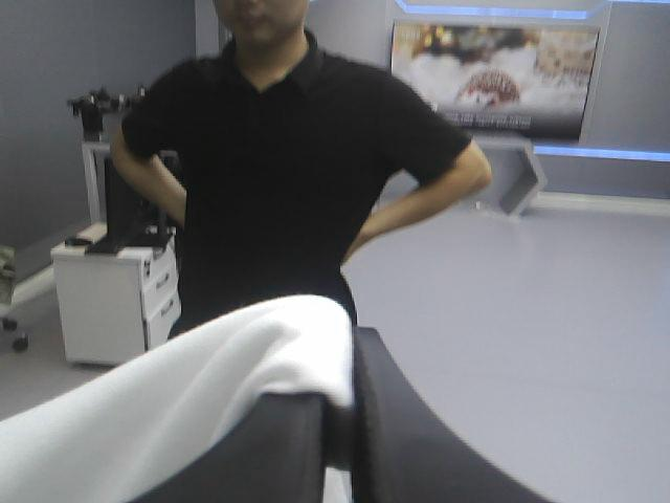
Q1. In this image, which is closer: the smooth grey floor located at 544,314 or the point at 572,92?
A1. smooth grey floor located at 544,314

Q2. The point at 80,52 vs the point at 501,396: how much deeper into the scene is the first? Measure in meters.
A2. 1.71

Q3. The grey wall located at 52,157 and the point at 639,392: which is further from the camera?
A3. grey wall located at 52,157

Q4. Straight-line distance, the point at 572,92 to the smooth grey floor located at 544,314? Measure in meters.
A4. 3.23

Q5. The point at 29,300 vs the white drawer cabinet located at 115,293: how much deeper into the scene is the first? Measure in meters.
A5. 0.77

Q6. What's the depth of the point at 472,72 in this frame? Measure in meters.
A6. 5.53

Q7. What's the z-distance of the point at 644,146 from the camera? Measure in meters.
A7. 5.17

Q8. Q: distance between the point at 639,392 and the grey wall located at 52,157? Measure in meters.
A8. 3.88

